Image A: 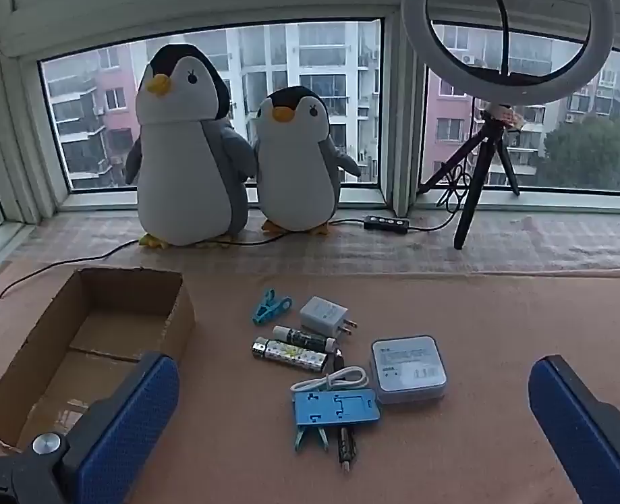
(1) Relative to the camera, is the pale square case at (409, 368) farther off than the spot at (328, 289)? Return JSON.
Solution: {"result": false}
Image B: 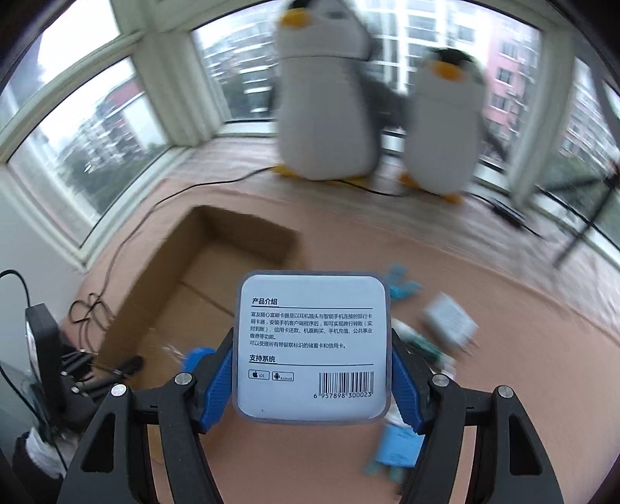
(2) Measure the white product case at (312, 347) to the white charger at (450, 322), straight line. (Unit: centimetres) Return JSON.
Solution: {"result_cm": 17.1}
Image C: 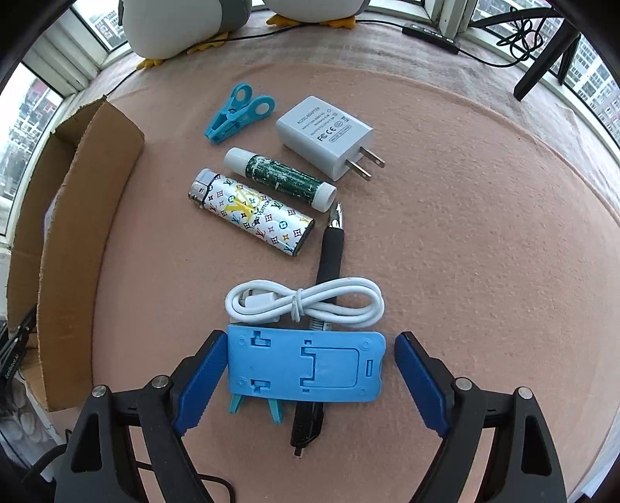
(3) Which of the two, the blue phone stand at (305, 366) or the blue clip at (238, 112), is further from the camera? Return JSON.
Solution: {"result": "blue clip"}
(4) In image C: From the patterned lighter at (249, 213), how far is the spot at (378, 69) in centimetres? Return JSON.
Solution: {"result_cm": 16.8}
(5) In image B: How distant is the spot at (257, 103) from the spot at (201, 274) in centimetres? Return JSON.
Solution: {"result_cm": 40.5}
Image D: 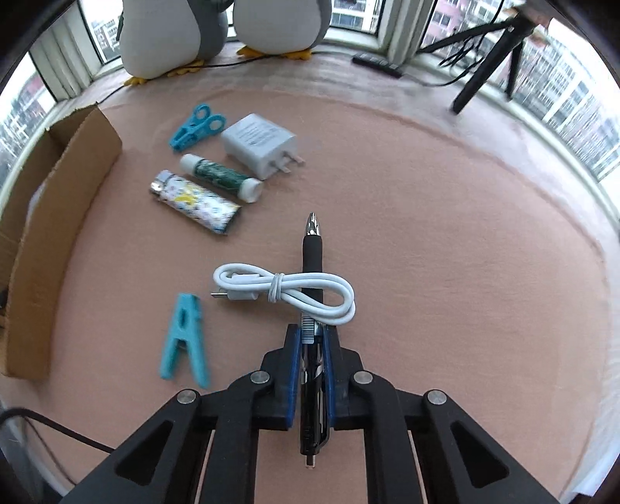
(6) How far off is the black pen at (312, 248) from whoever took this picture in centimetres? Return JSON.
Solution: {"result_cm": 13.1}
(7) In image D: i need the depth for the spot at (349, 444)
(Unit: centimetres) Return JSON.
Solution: {"result_cm": 11.4}
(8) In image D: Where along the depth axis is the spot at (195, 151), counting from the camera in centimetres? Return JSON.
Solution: {"result_cm": 16.7}
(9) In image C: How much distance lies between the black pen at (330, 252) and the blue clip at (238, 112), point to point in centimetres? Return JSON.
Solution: {"result_cm": 11.3}
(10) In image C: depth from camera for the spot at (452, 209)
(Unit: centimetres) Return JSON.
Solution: {"result_cm": 12.5}
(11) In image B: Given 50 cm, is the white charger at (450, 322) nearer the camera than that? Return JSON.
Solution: {"result": true}
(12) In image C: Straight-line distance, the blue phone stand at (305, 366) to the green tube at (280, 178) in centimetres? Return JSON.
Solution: {"result_cm": 9.5}
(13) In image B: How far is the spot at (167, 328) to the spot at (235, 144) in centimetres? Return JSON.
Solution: {"result_cm": 42.1}
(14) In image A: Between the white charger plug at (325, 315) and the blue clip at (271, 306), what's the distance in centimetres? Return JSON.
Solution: {"result_cm": 7.5}
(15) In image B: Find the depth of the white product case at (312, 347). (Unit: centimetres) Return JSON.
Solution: {"result_cm": 9.6}
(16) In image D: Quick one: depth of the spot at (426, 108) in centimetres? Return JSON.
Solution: {"result_cm": 20.4}
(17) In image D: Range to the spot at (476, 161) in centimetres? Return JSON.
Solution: {"result_cm": 18.4}
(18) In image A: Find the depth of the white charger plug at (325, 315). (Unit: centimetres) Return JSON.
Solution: {"result_cm": 46.4}
